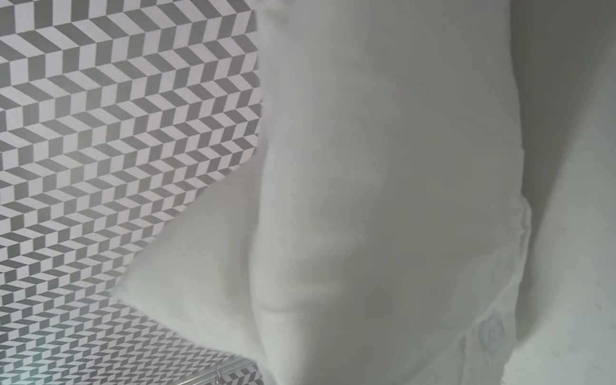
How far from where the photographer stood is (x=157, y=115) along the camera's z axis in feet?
1.498

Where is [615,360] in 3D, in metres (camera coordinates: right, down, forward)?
(0.114, 0.059, 0.130)

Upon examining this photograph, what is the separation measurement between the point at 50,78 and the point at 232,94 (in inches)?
9.12

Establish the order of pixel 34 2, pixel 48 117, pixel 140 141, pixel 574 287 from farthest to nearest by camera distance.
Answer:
pixel 140 141
pixel 48 117
pixel 34 2
pixel 574 287

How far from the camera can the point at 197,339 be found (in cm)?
10.9

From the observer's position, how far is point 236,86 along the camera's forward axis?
0.476 metres

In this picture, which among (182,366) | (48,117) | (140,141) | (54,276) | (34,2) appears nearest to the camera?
(34,2)

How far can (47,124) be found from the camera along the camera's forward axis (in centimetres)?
40.0

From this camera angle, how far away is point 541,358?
16.5 cm

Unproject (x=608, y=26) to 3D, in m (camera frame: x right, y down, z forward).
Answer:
(0.084, -0.044, 0.099)

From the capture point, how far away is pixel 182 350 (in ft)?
3.036

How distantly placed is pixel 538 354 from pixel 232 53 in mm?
433

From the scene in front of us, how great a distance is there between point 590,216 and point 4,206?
25.46 inches

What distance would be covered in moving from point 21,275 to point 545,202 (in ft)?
2.446

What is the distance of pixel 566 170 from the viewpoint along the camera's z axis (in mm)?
123

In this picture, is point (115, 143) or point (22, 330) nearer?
point (115, 143)

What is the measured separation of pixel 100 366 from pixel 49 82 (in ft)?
2.514

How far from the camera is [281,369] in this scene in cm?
7.7

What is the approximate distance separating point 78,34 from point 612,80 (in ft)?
1.509

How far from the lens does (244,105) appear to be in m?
0.500

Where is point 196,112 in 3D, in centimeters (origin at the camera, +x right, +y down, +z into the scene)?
(-17.2, -11.5, 47.9)

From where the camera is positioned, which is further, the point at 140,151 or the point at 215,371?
the point at 215,371
